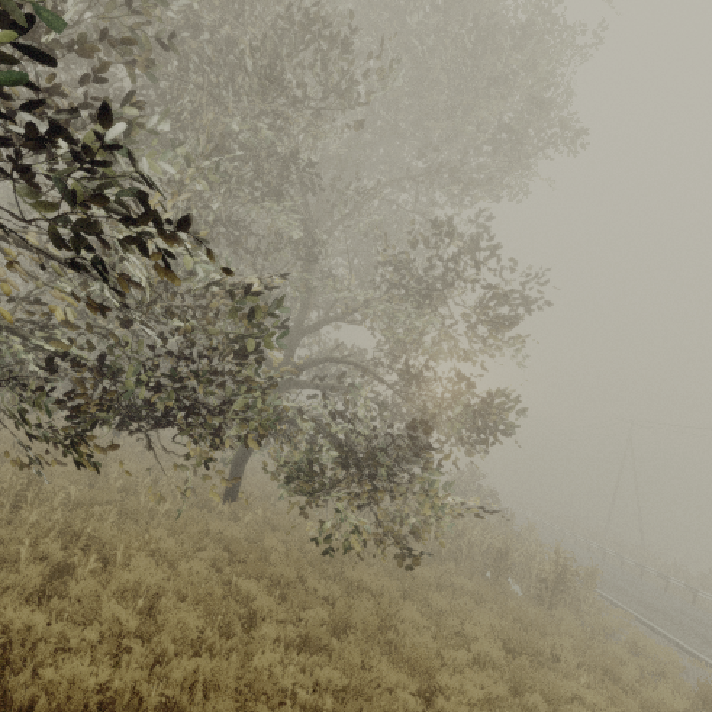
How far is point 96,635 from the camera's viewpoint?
16.7 ft

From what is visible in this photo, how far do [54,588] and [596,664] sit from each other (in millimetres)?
10227

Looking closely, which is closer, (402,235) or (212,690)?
(212,690)

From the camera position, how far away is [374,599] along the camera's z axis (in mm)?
9152

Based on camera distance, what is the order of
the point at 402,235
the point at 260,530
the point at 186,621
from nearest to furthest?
the point at 186,621
the point at 260,530
the point at 402,235

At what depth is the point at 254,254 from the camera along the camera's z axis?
1062 cm

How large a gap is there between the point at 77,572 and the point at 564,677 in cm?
864

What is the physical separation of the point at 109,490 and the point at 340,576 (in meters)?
5.84

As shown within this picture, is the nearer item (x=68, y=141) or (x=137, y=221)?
(x=68, y=141)

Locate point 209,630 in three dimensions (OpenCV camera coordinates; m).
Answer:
(-1.98, 3.69, 6.12)

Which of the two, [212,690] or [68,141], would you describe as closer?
[68,141]

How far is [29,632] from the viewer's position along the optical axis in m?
5.26

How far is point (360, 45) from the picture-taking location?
13.9 meters

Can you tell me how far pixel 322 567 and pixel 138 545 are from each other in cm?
432

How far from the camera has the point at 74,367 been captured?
5072mm

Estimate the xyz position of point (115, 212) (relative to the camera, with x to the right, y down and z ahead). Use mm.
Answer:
(-1440, -852, 2719)

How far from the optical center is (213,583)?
25.6 ft

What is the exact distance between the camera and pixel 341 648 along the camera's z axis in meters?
7.08

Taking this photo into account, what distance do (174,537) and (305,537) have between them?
3983 millimetres

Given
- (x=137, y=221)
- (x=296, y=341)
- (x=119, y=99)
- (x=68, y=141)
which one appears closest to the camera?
(x=68, y=141)

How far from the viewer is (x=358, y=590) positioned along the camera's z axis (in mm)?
9910

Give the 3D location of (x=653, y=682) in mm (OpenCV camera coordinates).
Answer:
(6291, 6946, 10043)
